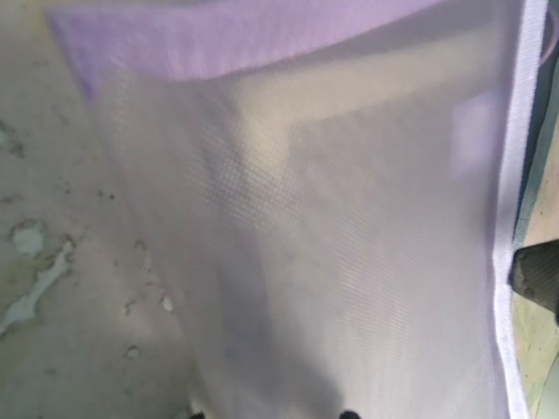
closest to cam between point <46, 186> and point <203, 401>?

point <46, 186>

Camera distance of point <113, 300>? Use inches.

3

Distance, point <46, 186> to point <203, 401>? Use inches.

3

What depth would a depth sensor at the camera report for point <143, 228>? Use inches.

3

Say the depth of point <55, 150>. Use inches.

3

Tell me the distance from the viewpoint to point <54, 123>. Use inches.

3

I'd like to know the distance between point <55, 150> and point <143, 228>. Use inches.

1

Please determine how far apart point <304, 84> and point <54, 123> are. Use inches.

2

